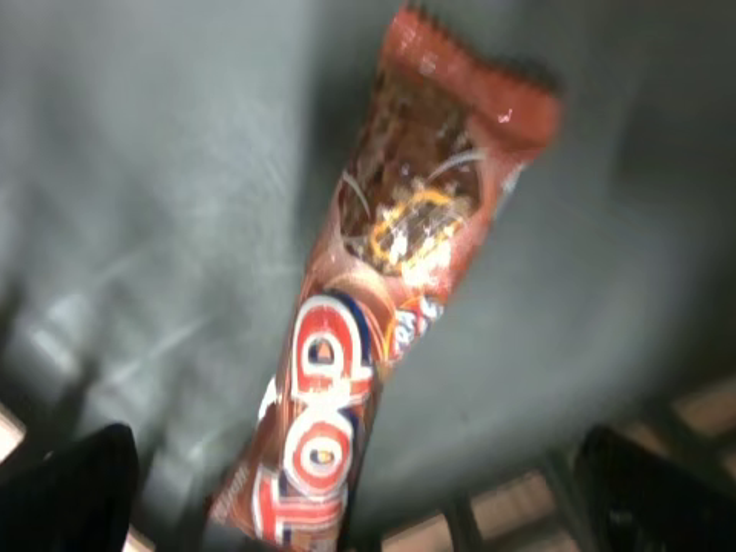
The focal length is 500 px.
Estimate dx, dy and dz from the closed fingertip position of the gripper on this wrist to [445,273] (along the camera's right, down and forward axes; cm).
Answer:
(2.5, -3.4, 4.1)

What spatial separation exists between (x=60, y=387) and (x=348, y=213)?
0.12 m

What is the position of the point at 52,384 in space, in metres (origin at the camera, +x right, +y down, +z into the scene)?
(-0.111, 0.038, 0.170)

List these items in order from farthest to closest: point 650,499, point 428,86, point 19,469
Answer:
1. point 19,469
2. point 428,86
3. point 650,499

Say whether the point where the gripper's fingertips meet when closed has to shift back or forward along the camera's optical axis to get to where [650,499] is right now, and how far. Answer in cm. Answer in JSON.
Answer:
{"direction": "back", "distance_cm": 2.3}

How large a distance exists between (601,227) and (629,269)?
0.02 m

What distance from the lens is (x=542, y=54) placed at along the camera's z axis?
0.448ft

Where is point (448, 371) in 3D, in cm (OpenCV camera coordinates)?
(2.7, 3.2, 17.0)

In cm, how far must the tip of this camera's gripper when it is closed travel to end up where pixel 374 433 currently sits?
8.7

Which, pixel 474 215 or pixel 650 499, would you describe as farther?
pixel 474 215

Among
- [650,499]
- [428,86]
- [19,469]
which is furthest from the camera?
[19,469]

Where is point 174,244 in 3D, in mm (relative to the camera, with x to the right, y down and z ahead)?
(-62, -10, 158)

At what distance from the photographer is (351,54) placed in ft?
0.45

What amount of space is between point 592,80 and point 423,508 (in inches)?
5.94

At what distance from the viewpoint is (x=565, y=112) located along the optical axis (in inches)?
5.58

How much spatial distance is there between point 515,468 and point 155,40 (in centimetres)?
17.7

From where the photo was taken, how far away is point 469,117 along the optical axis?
131 mm

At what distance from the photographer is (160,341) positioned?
17.0 cm

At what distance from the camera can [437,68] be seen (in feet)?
0.43

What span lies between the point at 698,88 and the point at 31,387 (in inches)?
8.95

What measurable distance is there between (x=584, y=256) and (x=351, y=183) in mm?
76

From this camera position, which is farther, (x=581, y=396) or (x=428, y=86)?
(x=581, y=396)

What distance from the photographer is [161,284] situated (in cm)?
16.2

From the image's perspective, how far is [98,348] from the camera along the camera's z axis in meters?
0.17

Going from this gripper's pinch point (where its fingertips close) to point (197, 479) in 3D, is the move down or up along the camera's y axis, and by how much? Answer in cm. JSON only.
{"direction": "down", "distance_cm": 4.4}

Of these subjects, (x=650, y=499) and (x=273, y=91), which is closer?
(x=650, y=499)

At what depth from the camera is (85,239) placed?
0.16 meters
